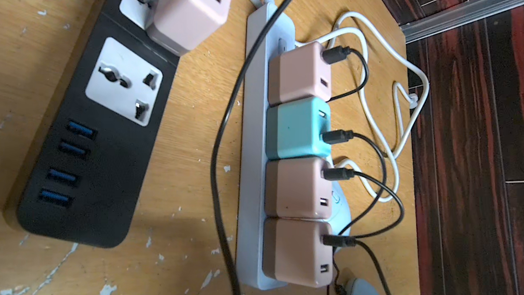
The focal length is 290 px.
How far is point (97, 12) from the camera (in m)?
0.149
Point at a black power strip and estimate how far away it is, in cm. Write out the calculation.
Position in the image: (77, 200)
Edges: (69, 81), (161, 116)
Size in the image = √((161 - 69)² + (116 - 81)²) = 98 px
Real size ≈ 4.8 cm
Distance = focal length × real size / size in the image = 290 × 4.8 / 98 = 14.2 cm
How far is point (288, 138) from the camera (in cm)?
21.8
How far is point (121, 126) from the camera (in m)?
0.147
